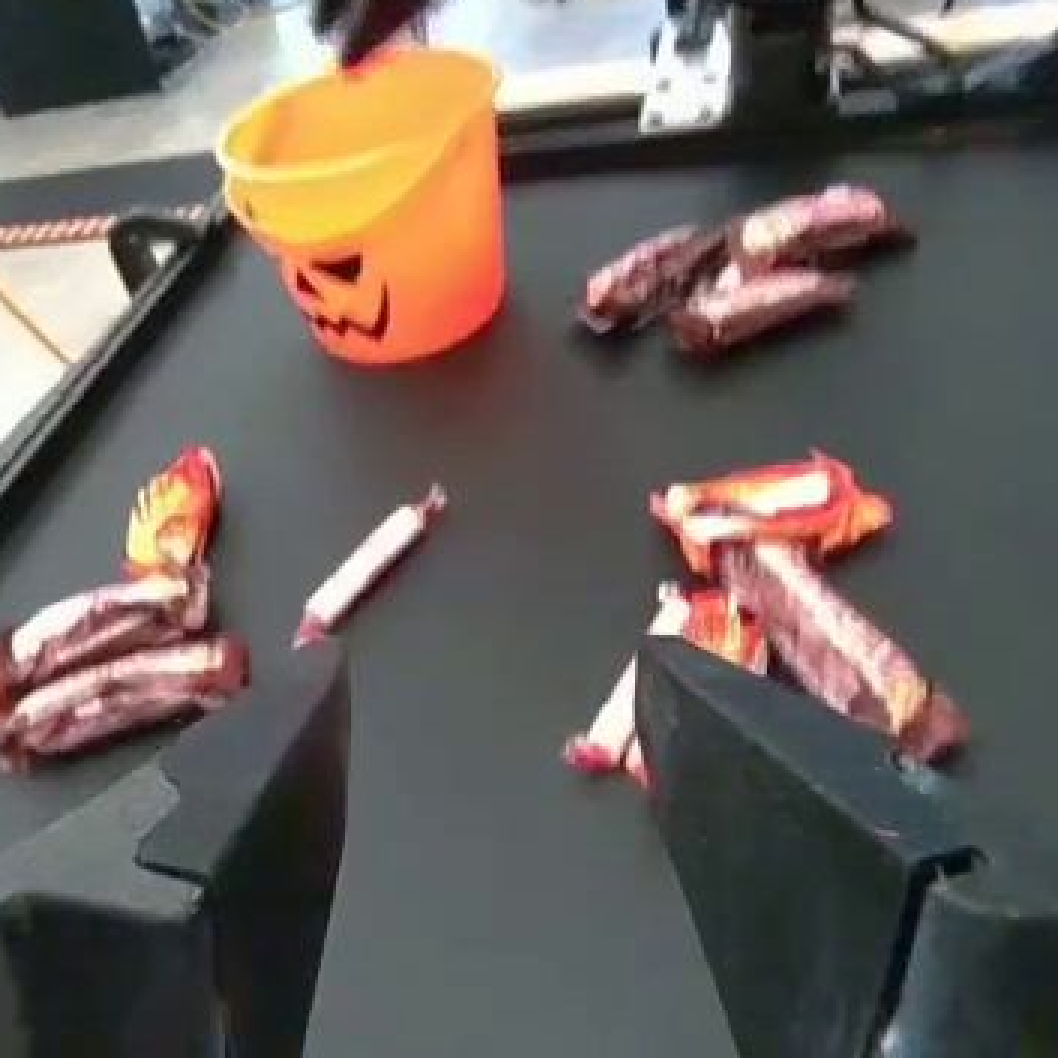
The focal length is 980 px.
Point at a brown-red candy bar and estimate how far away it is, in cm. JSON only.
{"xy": [846, 663], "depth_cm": 29.5}
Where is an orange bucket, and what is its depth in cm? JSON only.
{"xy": [325, 187], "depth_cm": 44.2}
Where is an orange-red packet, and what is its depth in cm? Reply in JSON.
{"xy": [172, 514], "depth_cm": 43.7}
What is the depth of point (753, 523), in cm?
34.7
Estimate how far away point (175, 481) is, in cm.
45.1
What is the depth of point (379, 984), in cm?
28.3
